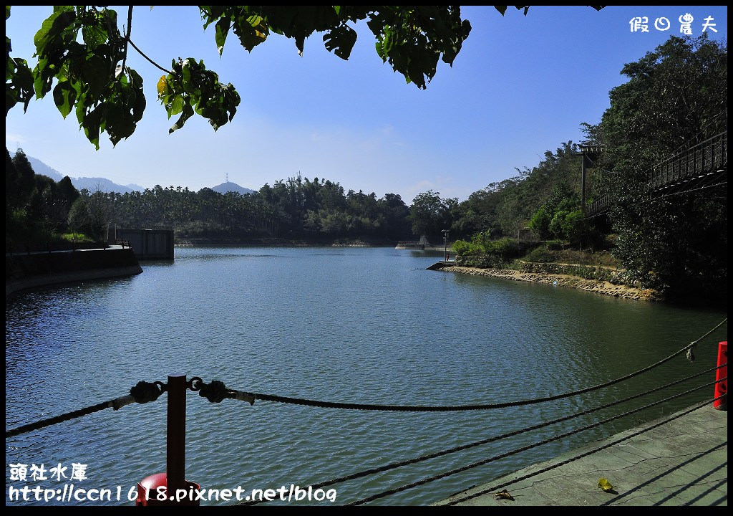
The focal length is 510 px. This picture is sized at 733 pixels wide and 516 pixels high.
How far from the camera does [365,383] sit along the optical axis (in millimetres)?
10227

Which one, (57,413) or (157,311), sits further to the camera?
(157,311)

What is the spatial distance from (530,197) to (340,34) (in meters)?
61.6

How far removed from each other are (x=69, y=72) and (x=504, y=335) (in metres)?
14.8

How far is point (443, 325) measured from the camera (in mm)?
17516

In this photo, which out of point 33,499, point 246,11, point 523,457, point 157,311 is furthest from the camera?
point 157,311

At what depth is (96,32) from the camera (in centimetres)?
241

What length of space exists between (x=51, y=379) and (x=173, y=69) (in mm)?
9231

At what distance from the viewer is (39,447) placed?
701 cm

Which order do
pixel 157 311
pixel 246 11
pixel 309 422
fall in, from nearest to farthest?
pixel 246 11
pixel 309 422
pixel 157 311

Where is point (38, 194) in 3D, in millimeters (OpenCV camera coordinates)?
(-25861, -4992, 39938)

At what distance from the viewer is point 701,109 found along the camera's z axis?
2197cm

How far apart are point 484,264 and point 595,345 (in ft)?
94.7

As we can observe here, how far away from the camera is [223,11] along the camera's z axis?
2830 mm

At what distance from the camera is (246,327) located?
16.6m

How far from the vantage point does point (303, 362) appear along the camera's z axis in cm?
1185

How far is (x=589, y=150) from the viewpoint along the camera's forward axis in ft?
135

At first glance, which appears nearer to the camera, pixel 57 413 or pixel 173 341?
pixel 57 413

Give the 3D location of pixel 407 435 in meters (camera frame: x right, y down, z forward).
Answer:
(0.61, 2.62, 7.50)

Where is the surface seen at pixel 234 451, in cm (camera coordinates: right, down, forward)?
(-180, 262, 689)

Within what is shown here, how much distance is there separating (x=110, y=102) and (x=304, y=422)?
6454mm

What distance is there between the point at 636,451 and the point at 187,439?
5.77 m

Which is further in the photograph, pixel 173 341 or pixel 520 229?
pixel 520 229
